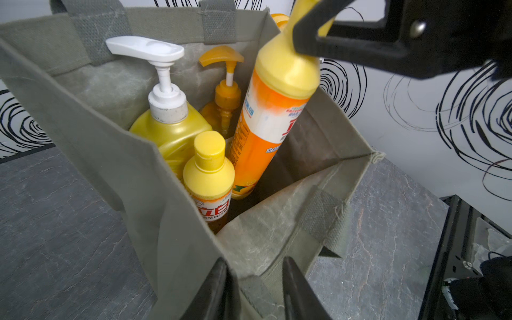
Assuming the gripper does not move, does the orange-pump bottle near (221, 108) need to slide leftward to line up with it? No.
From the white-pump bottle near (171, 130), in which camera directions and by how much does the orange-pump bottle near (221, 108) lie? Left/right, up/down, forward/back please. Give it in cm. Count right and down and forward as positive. [3.9, -3.9, 6.4]
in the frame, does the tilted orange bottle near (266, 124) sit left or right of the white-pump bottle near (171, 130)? right
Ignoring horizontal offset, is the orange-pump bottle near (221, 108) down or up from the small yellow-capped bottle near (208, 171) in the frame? up
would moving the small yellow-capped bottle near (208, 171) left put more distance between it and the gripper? Yes.
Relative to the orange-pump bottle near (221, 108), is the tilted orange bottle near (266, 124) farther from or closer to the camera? closer
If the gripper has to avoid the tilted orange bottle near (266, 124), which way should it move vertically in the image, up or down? down
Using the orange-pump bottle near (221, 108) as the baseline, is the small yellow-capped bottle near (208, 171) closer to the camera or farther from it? closer
